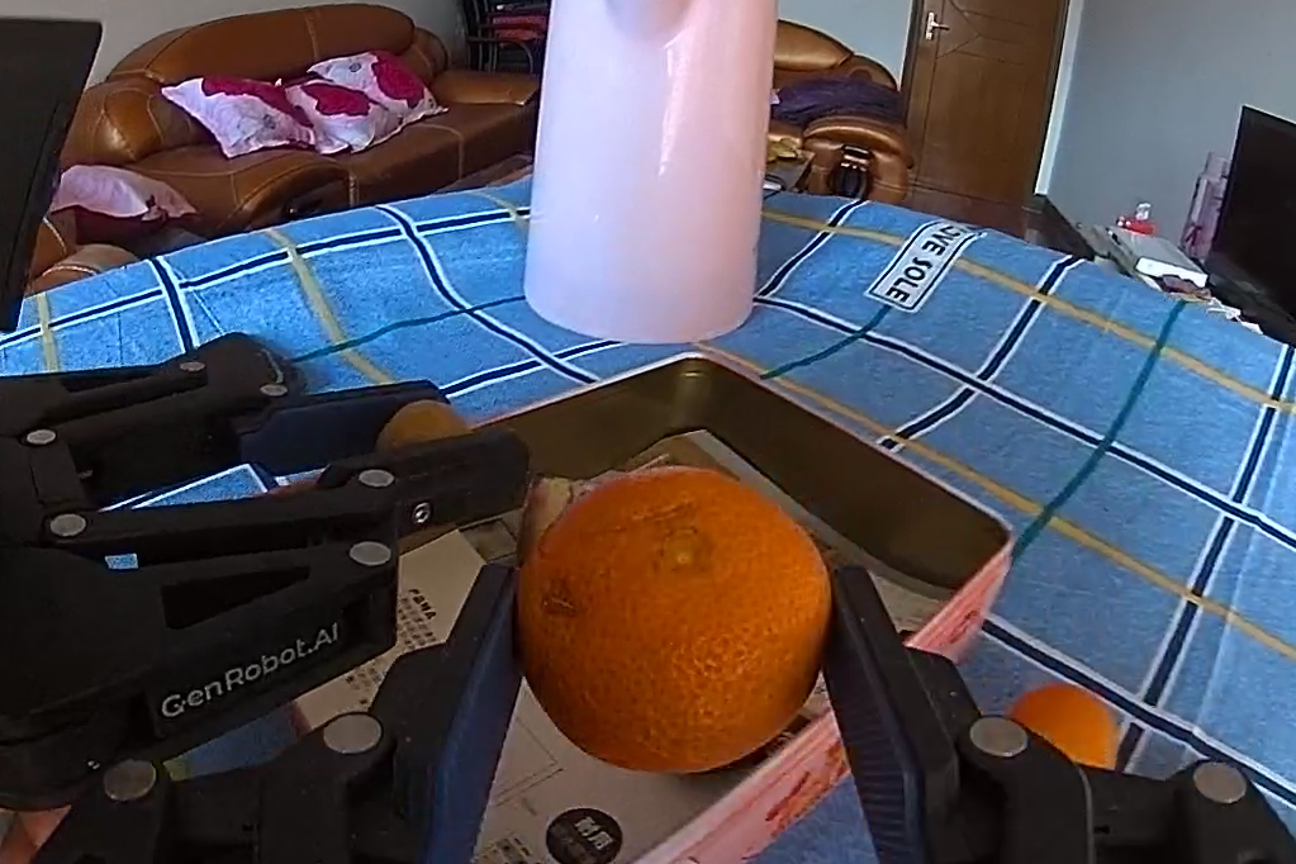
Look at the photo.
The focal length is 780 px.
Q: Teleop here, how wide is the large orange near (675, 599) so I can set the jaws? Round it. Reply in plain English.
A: The large orange near (675, 599) has a width of 4 cm.
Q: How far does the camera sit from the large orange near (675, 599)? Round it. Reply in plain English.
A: Along the camera's viewing axis, the large orange near (675, 599) is 10 cm out.
